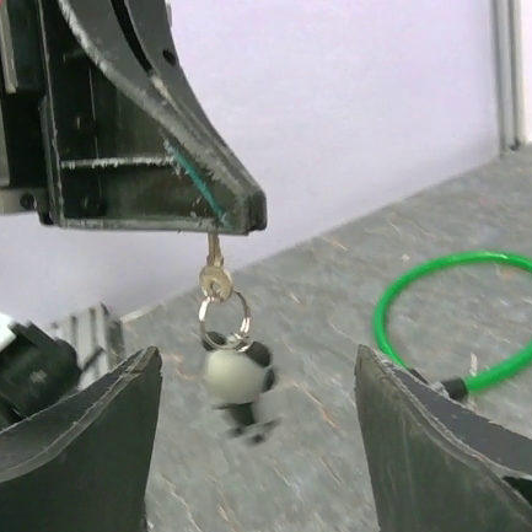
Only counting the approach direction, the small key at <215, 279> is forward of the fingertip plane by 4.2 cm.
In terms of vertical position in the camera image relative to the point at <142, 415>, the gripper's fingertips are further up.
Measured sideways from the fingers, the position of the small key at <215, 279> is 1.5 cm left.
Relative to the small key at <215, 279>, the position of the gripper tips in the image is lower.
